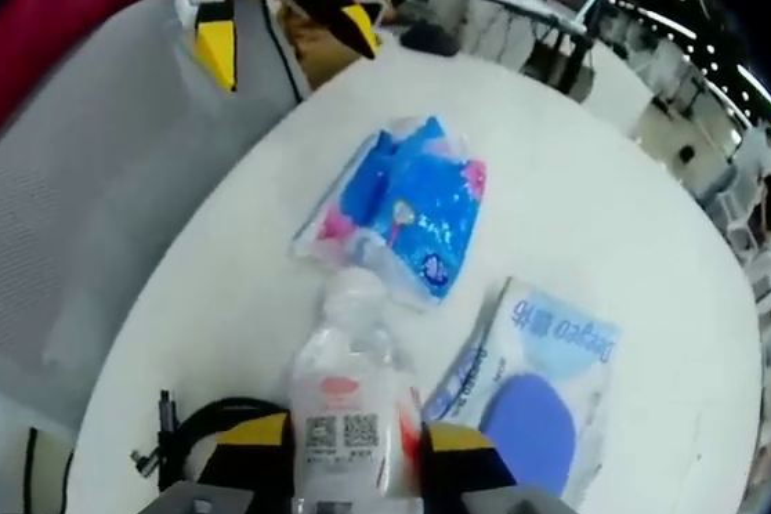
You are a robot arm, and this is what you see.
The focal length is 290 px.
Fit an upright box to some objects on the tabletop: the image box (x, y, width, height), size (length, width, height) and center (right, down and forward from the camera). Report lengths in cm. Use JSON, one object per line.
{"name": "blue wipes package", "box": [294, 117, 192, 190], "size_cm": [13.3, 10.3, 3.5], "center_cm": [1.4, -4.2, 20.2]}

